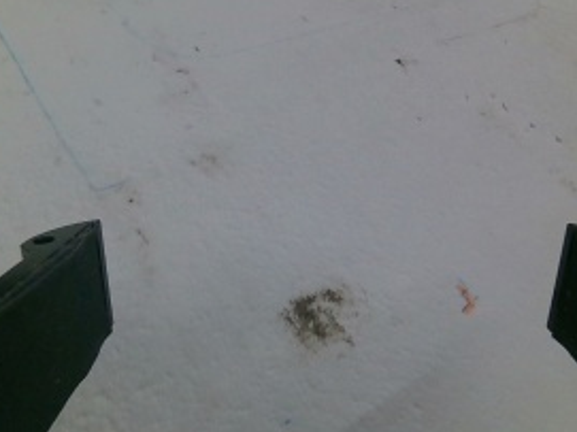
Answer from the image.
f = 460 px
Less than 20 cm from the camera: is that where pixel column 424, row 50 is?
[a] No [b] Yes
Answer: [a]
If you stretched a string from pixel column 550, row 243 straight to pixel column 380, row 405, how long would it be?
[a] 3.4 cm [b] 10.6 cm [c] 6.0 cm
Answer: [b]
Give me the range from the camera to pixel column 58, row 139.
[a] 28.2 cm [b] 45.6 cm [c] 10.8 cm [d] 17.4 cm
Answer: [d]
